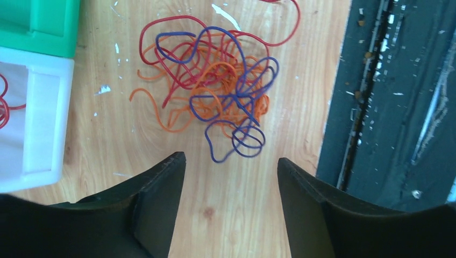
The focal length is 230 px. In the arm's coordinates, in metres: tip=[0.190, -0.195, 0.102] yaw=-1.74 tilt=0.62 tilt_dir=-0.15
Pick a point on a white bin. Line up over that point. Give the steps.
White bin: at (37, 73)
Where the gripper would land: (233, 126)
Error right in the picture ≈ -0.154 m
Error up in the picture ≈ 0.051 m
Picture right, in the arm's axes = (cos(yaw), sin(yaw)) = (cos(-1.74), sin(-1.74)) = (-0.168, -0.986)
Picture up, in the arm's axes = (-sin(yaw), cos(yaw)) = (0.986, -0.168)
Move = error right × picture right + error up × picture up = -0.154 × (-0.168, -0.986) + 0.051 × (0.986, -0.168) = (0.076, 0.143) m
New position = tip + move = (0.190, -0.195) + (0.076, 0.143) = (0.266, -0.052) m
Length of the move = √(0.076² + 0.143²) = 0.162 m
Lined up before moving (within 0.02 m)? 0.162 ≥ 0.02, so no
